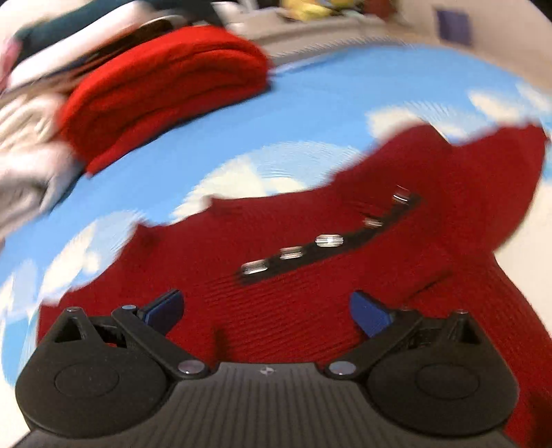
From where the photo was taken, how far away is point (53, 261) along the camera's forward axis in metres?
0.37

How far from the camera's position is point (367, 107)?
0.44 metres

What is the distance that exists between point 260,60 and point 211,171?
40.1 centimetres

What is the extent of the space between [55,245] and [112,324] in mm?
504

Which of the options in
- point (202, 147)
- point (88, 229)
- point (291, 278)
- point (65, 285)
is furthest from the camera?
point (202, 147)

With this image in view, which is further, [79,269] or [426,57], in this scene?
[426,57]

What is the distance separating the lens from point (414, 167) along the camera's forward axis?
0.21m

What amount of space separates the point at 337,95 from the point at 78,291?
1.970ft

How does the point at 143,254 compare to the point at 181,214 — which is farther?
the point at 181,214

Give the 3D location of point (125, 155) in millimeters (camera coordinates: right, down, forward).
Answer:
(-392, -207, 607)

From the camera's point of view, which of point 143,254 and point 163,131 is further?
point 163,131

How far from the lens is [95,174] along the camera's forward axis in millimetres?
594

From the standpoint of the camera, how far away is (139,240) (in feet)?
0.92

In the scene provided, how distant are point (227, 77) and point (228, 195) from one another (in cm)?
41.5

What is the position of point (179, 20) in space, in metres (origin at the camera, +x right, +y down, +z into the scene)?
(-0.260, -0.609, 0.526)

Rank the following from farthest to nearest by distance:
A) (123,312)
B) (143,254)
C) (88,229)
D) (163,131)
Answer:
(163,131), (88,229), (143,254), (123,312)

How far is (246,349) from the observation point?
15.3 cm

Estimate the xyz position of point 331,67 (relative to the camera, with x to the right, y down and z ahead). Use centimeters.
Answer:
(19.7, -53.0, 70.4)

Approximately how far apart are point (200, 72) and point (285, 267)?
56.6 centimetres

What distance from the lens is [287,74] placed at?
0.73m

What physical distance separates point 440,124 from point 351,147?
18.2 centimetres

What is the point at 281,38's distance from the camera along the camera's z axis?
0.95 meters

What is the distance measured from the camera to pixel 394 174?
22.0cm
